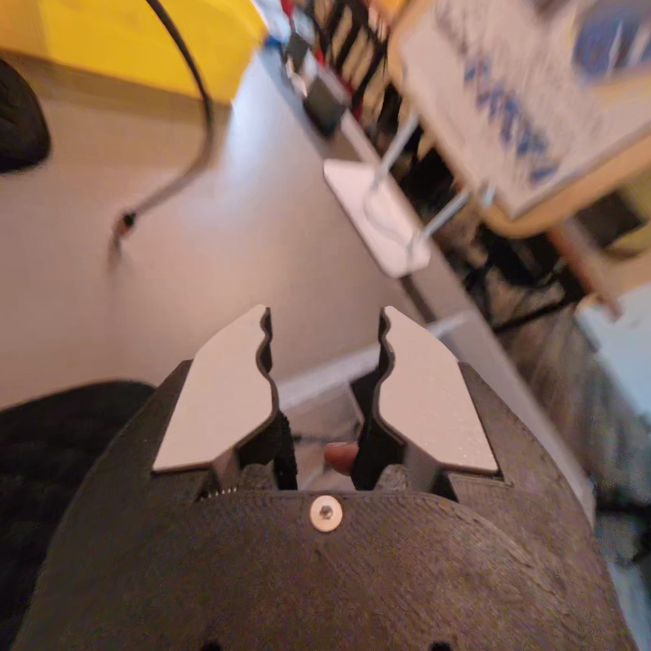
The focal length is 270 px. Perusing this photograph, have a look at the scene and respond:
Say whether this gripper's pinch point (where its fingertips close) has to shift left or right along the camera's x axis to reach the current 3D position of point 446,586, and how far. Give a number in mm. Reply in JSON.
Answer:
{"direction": "right", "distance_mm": 19}

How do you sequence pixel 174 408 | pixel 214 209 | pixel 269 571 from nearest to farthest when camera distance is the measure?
pixel 269 571 → pixel 174 408 → pixel 214 209

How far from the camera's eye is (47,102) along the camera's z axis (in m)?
0.252

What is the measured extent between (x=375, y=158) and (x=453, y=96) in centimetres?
26.8

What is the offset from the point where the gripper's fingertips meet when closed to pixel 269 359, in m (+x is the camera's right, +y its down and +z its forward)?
(-0.022, 0.022, -0.035)

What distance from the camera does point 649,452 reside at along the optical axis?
119.46 inches

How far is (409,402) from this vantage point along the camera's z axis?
0.077 m

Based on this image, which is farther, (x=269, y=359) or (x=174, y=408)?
(x=269, y=359)

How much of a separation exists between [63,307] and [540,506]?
0.900 ft

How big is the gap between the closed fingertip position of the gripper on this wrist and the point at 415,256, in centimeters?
41.8

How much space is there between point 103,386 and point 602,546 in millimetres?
2814

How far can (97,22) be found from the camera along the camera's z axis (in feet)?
0.859

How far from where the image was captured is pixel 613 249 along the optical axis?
4.857 metres

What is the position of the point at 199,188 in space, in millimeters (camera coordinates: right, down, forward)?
(-140, -153, 305)

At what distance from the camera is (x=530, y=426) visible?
48.7 cm

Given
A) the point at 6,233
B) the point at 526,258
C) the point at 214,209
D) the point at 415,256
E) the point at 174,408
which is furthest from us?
the point at 526,258

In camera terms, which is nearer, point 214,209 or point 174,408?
point 174,408

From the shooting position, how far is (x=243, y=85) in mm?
438

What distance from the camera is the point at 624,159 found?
0.921 ft

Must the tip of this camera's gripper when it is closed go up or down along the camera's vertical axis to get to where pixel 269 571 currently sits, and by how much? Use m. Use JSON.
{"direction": "down", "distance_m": 0.047}

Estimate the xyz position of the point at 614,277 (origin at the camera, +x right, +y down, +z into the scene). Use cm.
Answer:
(392.6, -65.6, 371.0)

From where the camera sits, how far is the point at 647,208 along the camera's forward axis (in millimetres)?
4568

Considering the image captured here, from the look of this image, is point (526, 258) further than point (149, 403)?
Yes

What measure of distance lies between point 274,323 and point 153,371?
116 millimetres

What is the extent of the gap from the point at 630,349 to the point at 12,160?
5117mm

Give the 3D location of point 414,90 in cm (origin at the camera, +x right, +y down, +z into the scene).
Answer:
(12.0, -31.7, 36.9)
